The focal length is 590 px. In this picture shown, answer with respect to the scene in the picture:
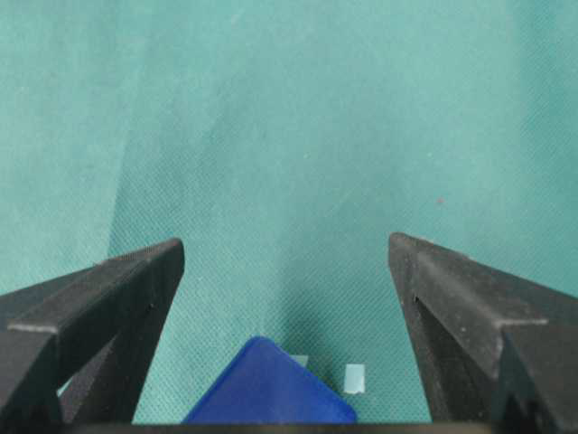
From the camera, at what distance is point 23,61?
0.823ft

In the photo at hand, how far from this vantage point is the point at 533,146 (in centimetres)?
22.9

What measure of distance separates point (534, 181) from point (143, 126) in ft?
0.512

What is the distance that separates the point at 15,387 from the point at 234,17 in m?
0.205

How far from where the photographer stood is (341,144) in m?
0.233

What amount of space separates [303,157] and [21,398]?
0.164 m

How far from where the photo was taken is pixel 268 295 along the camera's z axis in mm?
218

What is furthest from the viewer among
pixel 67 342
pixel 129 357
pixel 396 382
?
pixel 396 382

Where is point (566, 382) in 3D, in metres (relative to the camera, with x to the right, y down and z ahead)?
(0.038, 0.021, 0.079)

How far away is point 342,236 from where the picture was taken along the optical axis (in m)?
0.223

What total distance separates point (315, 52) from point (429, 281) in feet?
0.474

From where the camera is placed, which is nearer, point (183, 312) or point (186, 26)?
point (183, 312)

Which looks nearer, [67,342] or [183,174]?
[67,342]

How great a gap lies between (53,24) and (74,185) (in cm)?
7.6

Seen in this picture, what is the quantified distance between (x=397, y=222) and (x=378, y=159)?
0.027 metres

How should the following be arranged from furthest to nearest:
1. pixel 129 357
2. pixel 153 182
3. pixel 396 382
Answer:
pixel 153 182 → pixel 396 382 → pixel 129 357

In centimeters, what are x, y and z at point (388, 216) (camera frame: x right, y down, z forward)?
(4.0, -0.3, 22.4)

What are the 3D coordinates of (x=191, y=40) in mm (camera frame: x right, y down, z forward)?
(-39, -79, 250)

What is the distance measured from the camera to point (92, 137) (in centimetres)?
24.0

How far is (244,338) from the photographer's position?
0.701 feet

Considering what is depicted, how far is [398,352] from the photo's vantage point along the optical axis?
0.210m

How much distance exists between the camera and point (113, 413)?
118 millimetres

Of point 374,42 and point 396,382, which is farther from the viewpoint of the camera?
point 374,42
